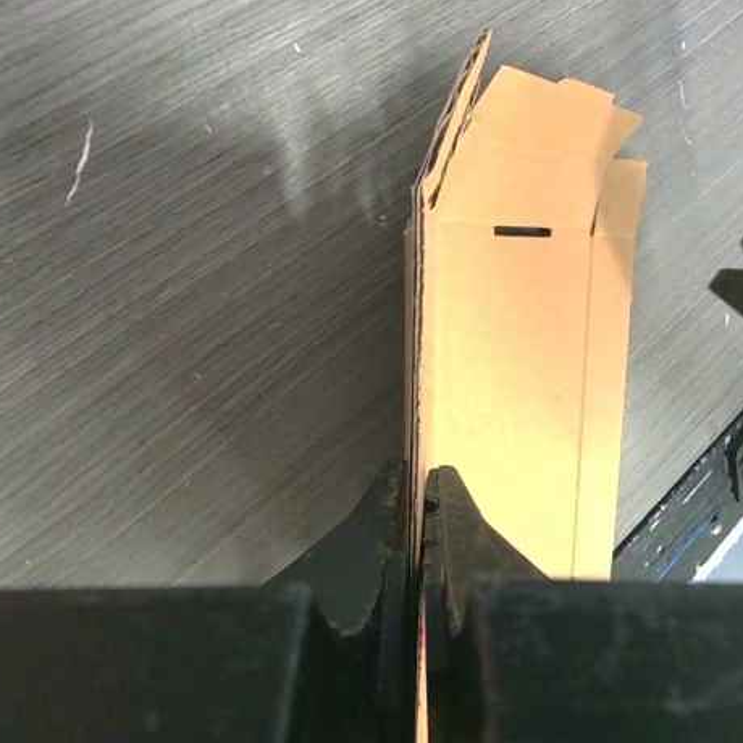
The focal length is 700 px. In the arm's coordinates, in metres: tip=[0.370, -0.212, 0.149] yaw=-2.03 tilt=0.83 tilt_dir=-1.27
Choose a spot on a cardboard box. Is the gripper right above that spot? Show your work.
Cardboard box: pixel (528, 196)
Where the gripper would land: (185, 340)
Error right in the picture: about 0.149 m
Error up in the picture: about 0.044 m
Picture right, in the arm's axes = (cos(yaw), sin(yaw)) = (cos(-2.03), sin(-2.03)) = (-0.443, -0.896)
Picture up, in the arm's axes = (-sin(yaw), cos(yaw)) = (0.896, -0.443)
Move = error right * picture right + error up * picture up = 0.149 * (-0.443, -0.896) + 0.044 * (0.896, -0.443) = (-0.027, -0.153) m
Target = tip + move = (0.370, -0.212) + (-0.027, -0.153) = (0.343, -0.365) m
Distance to move = sqrt((-0.027)^2 + (-0.153)^2) = 0.155 m
Lined up (within 0.02 m)? 0.155 >= 0.02, so no
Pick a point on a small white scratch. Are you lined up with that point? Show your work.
Small white scratch: pixel (91, 120)
Where the gripper would land: (185, 340)
Error right in the picture: about -0.022 m
Error up in the picture: about 0.073 m
Picture right, in the arm's axes = (cos(yaw), sin(yaw)) = (cos(-2.03), sin(-2.03)) = (-0.443, -0.896)
Picture up, in the arm's axes = (-sin(yaw), cos(yaw)) = (0.896, -0.443)
Move = error right * picture right + error up * picture up = -0.022 * (-0.443, -0.896) + 0.073 * (0.896, -0.443) = (0.075, -0.013) m
Target = tip + move = (0.370, -0.212) + (0.075, -0.013) = (0.445, -0.225) m
Distance to move = sqrt(0.075^2 + (-0.013)^2) = 0.076 m
Lined up (within 0.02 m)? 0.076 >= 0.02, so no
